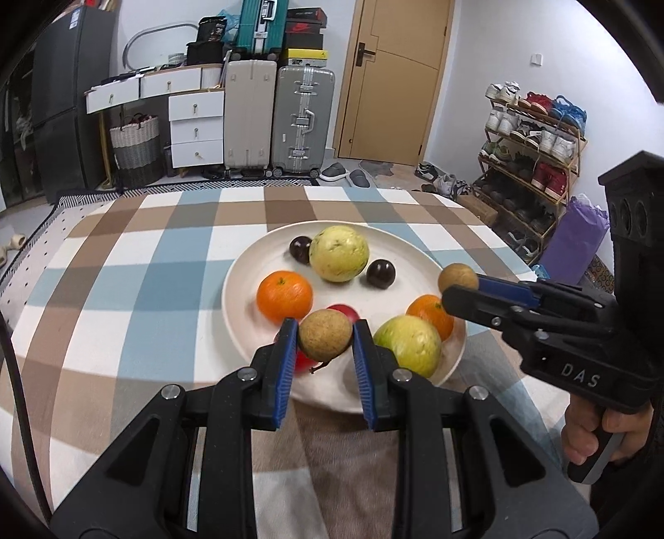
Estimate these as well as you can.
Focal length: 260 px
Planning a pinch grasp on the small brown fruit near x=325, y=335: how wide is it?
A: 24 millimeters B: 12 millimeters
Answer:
A
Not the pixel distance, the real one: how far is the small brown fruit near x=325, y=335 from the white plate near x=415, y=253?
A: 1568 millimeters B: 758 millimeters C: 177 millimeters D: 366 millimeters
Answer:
C
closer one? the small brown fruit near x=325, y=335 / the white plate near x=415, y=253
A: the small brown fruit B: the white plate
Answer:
A
